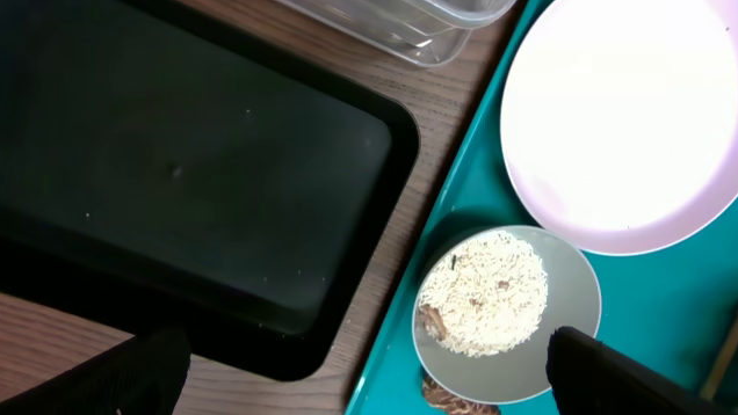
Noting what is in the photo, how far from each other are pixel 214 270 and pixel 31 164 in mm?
129

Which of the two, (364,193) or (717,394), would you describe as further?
(717,394)

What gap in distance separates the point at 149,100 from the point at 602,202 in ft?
1.01

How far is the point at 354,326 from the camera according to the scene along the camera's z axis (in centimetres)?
27.8

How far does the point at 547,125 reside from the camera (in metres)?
0.25

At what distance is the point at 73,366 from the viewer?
0.27m

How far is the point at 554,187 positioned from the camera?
259mm

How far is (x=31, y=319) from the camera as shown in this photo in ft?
0.84

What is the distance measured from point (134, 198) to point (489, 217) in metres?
0.24

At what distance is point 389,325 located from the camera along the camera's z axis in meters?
0.27

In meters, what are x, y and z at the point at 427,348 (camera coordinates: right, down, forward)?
(0.040, 0.096, 0.256)

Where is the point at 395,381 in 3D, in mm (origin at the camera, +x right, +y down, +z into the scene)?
(20, 134, 288)

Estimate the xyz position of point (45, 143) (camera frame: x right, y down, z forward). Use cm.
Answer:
(-20.2, -4.0, 23.3)

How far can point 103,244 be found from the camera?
9.79 inches

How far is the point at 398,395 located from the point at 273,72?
0.25 meters

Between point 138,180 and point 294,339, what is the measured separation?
15.0 cm

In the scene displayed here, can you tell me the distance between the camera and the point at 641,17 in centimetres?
24.1

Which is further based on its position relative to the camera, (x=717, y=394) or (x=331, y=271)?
(x=717, y=394)

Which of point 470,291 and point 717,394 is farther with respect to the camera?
point 717,394

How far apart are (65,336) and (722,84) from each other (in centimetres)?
47.8

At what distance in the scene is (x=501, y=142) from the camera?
238mm
